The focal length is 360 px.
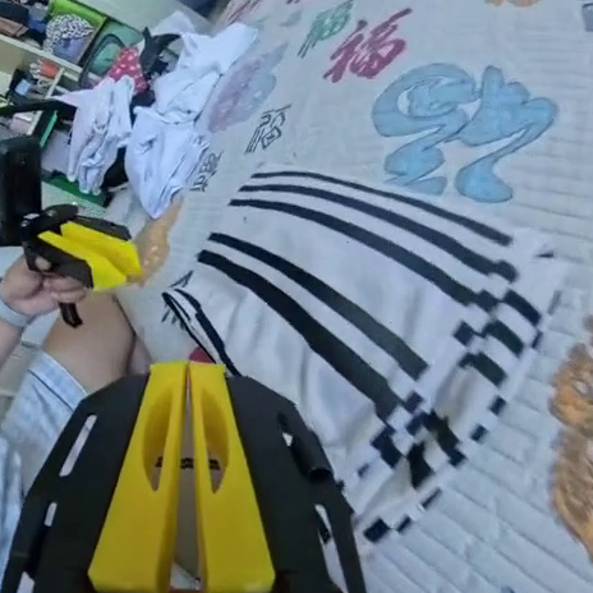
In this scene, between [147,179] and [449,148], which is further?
[147,179]

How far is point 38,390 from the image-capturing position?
1.326 ft

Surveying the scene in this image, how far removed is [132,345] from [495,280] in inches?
22.63

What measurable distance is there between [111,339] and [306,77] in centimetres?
49.1

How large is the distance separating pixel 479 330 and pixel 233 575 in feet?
0.51

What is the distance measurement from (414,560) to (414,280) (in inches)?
5.87

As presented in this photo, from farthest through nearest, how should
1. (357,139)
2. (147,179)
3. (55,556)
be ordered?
(147,179) → (357,139) → (55,556)

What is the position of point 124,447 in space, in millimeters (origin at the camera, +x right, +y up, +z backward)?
(-40, -35, -73)

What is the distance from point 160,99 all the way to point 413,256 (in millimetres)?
621

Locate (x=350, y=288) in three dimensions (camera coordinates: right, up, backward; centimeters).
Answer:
(3.4, 0.6, -23.1)

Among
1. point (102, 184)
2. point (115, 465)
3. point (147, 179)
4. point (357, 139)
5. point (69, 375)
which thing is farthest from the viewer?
point (102, 184)

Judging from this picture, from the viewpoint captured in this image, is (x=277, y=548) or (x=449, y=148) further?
(x=449, y=148)

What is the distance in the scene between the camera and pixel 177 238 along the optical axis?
0.50m

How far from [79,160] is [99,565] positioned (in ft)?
2.85

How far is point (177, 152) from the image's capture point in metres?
0.56

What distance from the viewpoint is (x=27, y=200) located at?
0.872 feet

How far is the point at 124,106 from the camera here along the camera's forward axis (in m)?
0.65

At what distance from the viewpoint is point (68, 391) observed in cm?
41.9

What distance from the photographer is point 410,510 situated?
6.27 inches

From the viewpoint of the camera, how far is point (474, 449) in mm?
167

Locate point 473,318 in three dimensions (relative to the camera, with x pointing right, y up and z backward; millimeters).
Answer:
(87, -7, -171)

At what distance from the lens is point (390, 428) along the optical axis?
0.18 metres

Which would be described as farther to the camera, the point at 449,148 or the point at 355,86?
the point at 355,86
